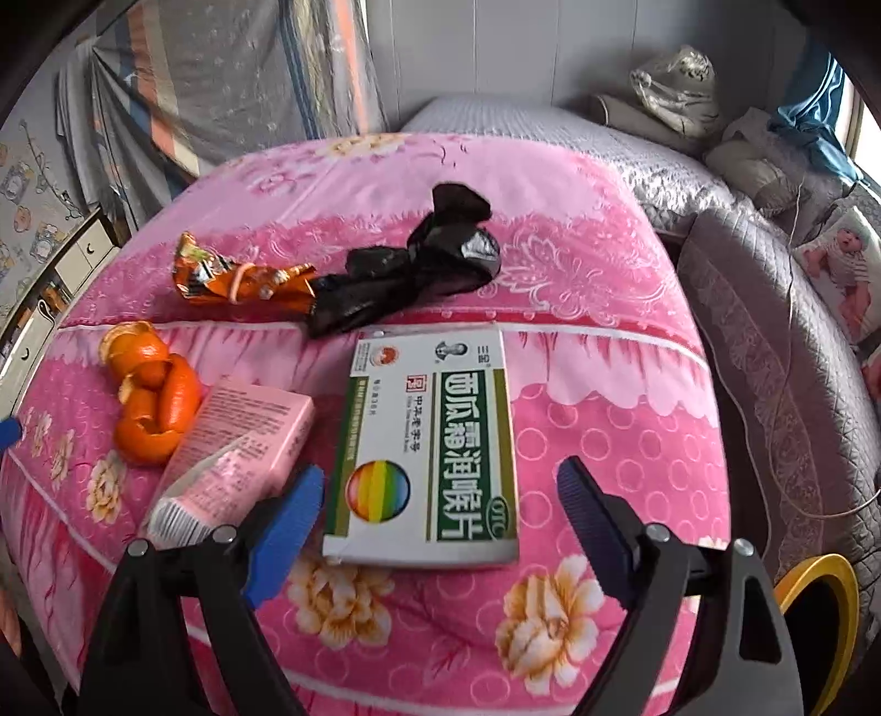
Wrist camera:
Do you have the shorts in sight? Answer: No
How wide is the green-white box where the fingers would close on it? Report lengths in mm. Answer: Roughly 61 millimeters
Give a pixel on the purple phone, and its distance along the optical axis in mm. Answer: Purple phone not visible
